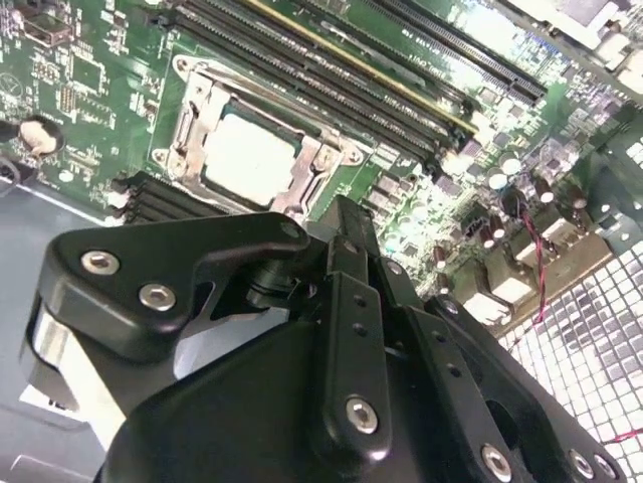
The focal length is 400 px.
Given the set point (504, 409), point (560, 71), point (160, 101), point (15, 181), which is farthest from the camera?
point (15, 181)

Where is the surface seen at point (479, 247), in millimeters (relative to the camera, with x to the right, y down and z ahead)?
(92, 4, 229)

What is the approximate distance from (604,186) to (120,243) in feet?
0.697

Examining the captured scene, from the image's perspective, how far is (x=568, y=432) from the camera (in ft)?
0.274

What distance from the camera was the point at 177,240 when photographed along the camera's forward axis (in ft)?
0.282

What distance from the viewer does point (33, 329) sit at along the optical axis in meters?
0.075

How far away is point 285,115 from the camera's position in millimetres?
196

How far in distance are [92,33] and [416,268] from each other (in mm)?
213

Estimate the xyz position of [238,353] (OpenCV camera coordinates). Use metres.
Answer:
(-0.015, 0.021, 0.073)

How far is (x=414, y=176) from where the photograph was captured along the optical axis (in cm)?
20.9

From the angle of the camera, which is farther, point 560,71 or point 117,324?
point 560,71

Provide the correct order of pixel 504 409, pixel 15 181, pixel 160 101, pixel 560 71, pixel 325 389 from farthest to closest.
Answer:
pixel 15 181
pixel 160 101
pixel 560 71
pixel 504 409
pixel 325 389

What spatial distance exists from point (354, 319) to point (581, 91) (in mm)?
159

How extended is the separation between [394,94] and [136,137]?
0.143 meters

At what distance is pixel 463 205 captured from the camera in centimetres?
21.5

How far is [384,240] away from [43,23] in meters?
0.202

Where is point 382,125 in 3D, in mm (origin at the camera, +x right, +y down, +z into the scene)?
(30, -55, 193)

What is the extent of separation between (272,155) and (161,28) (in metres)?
0.074

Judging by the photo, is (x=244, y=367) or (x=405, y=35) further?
(x=405, y=35)

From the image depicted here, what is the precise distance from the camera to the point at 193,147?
8.30 inches

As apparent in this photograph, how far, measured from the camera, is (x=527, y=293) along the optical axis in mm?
208

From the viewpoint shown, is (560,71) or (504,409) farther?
(560,71)

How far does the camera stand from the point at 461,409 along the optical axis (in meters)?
0.072
